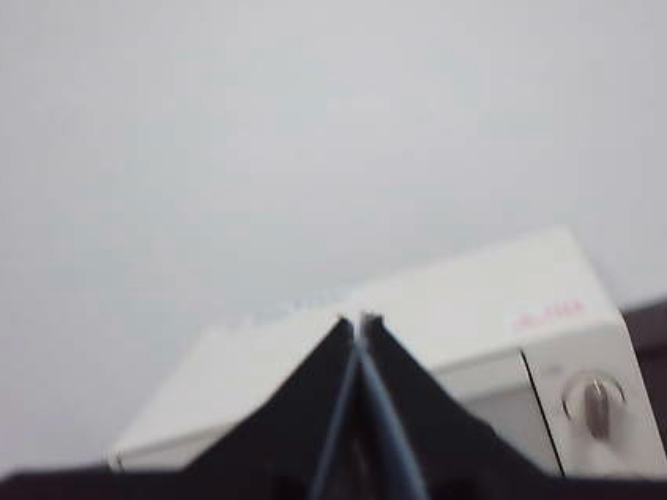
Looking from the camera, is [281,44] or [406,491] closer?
[406,491]

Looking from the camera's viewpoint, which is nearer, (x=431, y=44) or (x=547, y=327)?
(x=547, y=327)

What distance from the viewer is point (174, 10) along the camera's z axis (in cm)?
81.7

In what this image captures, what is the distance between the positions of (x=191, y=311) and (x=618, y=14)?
628 millimetres

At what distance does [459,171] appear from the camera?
84.6cm

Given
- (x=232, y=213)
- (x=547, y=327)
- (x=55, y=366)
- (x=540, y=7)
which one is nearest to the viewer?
(x=547, y=327)

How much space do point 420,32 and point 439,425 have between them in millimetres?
764

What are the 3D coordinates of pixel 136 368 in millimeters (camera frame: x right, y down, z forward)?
(-257, 153, 958)

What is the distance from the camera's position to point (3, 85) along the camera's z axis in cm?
85.9

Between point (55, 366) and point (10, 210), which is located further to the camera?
point (55, 366)

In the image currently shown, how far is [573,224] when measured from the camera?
857mm

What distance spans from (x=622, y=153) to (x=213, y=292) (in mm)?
530

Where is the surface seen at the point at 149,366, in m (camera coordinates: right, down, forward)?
(-0.240, 0.151, 0.956)

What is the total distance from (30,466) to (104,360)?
0.642ft

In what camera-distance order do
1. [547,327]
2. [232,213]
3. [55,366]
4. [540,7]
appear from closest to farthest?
[547,327] → [540,7] → [232,213] → [55,366]

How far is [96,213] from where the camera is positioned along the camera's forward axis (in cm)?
89.6

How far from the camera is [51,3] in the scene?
827 mm

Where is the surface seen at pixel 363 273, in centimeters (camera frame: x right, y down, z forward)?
(3.8, 3.0, 89.5)

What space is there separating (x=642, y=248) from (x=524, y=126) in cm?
21.3

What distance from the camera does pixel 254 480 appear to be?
5.9cm

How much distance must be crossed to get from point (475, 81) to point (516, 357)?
17.87 inches

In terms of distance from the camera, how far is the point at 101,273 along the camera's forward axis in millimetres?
920

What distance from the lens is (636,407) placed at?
0.443 metres
